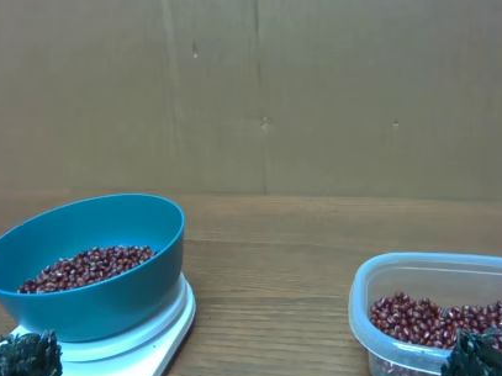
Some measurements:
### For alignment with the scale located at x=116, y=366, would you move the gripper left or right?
Easy: left.

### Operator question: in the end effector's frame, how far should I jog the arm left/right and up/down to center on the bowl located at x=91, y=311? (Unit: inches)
Move 4.7 in left and 4.4 in down.

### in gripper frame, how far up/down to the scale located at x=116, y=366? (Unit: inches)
You'd move 6.7 in down.

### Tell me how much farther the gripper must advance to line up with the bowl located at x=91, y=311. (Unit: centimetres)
Roughly 15.5 cm.

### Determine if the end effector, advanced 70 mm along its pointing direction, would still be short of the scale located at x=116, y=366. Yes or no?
Yes.

